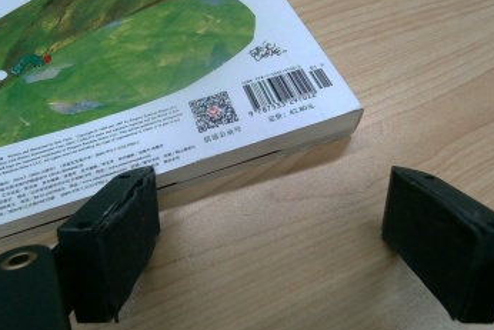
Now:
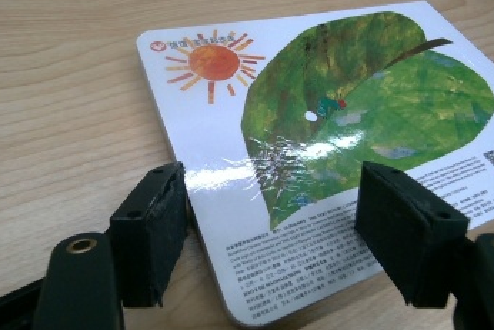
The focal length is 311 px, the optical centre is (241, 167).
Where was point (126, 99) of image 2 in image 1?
hidden
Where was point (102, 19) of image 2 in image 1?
out of view
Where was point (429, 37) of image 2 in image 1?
out of view
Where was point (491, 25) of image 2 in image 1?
out of view
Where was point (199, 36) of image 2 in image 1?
out of view
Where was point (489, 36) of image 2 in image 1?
out of view
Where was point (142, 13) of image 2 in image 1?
out of view
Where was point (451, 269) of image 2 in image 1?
on the gripper
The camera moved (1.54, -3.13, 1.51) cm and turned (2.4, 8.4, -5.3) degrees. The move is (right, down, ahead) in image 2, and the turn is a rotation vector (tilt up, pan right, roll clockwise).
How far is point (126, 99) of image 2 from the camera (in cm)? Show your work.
In image 1: hidden, so can't triangulate
Estimated depth ≈ 13.4 cm
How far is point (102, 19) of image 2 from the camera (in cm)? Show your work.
In image 1: out of view, so can't triangulate
Estimated depth ≈ 15.7 cm
